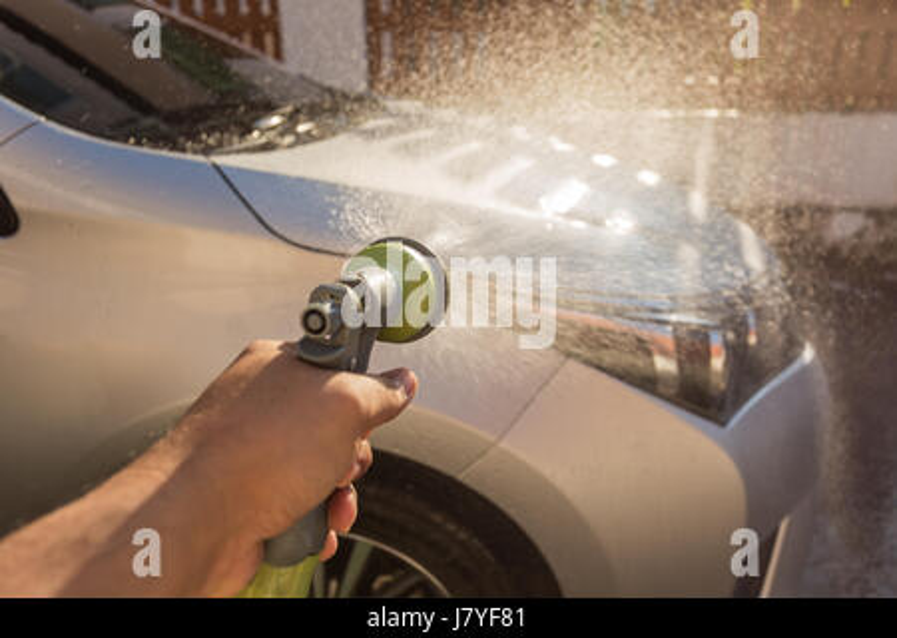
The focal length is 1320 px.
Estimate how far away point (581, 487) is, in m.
2.084
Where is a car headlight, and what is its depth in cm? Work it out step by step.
Pixel: (686, 349)
Endpoints: (557, 341), (798, 353)
Size in the image = √((798 - 557)² + (353 - 341)²) = 241 px
True size ≈ 39.1 cm
Distance from the camera = focal length · true size / size in the image = 1320 · 39.1 / 241 = 214.2 cm
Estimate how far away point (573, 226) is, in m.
2.227
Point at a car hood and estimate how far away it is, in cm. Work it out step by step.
Pixel: (501, 206)
Endpoints: (214, 158), (772, 258)
Size in the image = √((772 - 214)² + (258 - 158)²) = 567 px
True size ≈ 97.2 cm
Distance from the camera = focal length · true size / size in the image = 1320 · 97.2 / 567 = 226.3 cm
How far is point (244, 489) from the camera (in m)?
1.405
